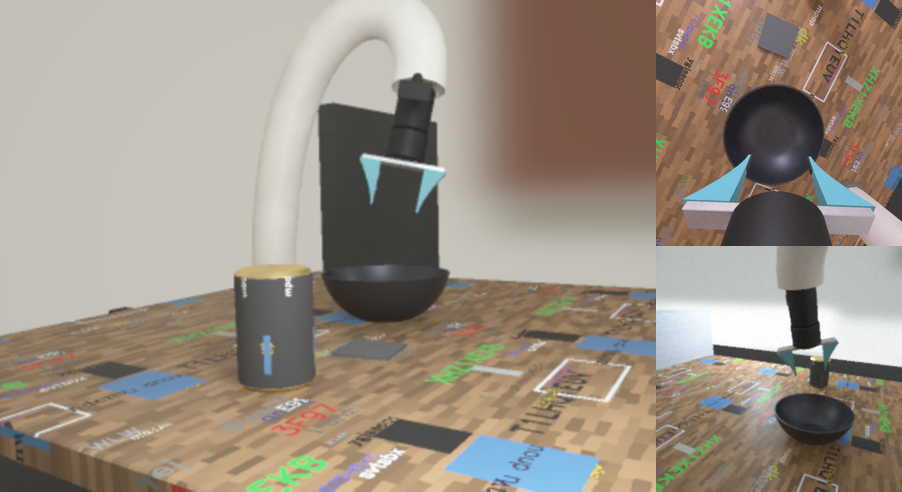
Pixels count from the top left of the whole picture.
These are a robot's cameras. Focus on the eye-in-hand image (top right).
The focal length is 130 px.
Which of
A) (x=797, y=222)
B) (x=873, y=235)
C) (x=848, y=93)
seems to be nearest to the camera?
(x=797, y=222)

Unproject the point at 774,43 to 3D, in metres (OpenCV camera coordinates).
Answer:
(-0.009, -0.163, 0.275)

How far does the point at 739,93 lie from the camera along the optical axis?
27.8 cm

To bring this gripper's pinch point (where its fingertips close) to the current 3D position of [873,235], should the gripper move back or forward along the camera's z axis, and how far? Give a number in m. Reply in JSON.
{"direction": "forward", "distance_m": 0.089}

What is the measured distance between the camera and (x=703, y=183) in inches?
11.31

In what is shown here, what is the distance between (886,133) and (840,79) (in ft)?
0.656

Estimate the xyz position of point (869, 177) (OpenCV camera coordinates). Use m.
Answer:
(0.250, 0.152, 0.373)

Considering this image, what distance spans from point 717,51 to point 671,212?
34.2 cm

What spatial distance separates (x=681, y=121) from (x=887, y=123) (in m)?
0.491

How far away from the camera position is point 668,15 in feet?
0.780

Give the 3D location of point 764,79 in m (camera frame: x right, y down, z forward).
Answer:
(-0.030, -0.092, 0.284)

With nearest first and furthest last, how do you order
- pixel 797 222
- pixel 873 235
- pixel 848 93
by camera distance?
pixel 797 222
pixel 873 235
pixel 848 93

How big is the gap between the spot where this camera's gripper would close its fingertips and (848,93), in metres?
0.270

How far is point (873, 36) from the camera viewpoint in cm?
32.0

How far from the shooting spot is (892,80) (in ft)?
1.137

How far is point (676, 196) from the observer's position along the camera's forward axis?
0.280 metres

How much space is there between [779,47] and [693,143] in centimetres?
26.3

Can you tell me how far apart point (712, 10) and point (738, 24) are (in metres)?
0.051

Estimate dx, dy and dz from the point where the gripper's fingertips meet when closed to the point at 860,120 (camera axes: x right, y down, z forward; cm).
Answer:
(20.7, -4.3, 19.5)

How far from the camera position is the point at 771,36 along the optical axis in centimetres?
27.2

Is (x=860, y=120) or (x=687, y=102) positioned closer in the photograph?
(x=687, y=102)

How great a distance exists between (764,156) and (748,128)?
6.9 centimetres

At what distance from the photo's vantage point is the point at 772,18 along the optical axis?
268 millimetres

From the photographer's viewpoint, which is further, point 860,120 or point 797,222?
point 860,120

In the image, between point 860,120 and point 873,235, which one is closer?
point 873,235

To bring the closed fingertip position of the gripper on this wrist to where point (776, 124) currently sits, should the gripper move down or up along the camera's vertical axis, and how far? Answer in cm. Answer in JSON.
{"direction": "up", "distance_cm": 3.6}

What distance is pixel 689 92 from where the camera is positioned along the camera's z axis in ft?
0.853
